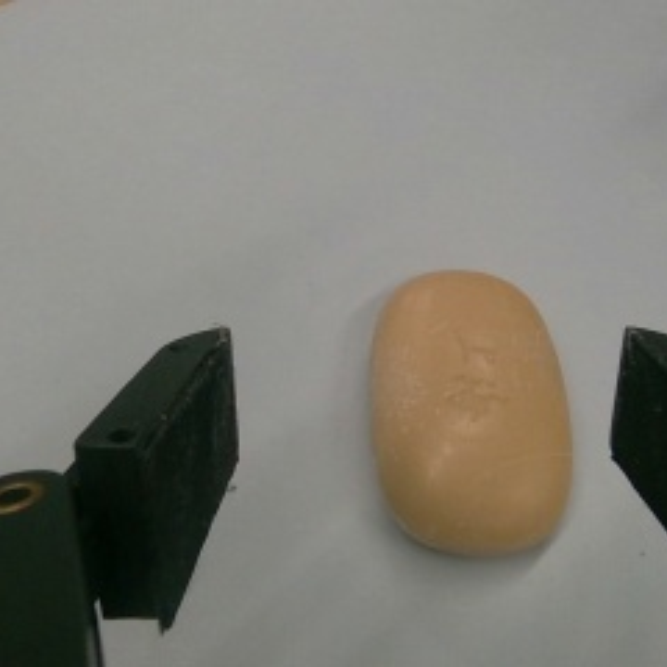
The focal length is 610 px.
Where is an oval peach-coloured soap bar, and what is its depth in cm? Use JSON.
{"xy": [473, 407], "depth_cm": 16.5}
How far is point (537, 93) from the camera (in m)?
0.291
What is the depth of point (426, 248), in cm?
23.1
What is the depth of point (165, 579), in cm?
7.0
